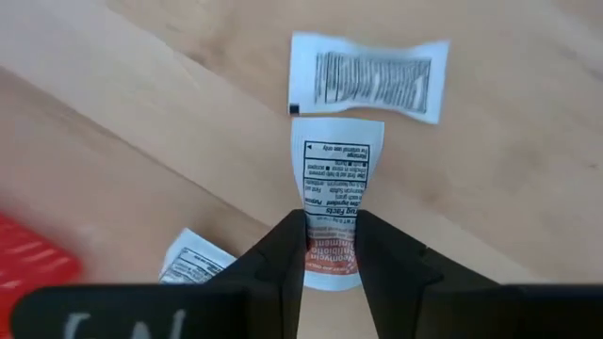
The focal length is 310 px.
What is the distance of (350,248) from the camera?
110 mm

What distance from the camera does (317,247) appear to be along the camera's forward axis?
0.357 feet

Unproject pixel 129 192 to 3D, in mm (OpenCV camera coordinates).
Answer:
(-82, 9, 142)

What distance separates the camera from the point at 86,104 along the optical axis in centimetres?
13.8

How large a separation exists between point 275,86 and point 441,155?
0.264 feet

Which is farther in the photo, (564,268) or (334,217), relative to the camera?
(564,268)

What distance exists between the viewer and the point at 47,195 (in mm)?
143

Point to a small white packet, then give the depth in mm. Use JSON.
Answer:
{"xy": [335, 188], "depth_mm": 104}

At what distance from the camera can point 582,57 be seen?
0.13 m

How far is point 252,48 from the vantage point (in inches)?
5.20

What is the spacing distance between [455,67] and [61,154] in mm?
182

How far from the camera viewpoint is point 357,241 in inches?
3.93

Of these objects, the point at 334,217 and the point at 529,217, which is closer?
the point at 334,217

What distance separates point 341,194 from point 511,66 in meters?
0.10

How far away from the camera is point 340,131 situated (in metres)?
0.10

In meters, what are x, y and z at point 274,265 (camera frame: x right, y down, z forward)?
(-0.006, 0.020, 0.066)

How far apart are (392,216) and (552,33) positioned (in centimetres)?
10.3
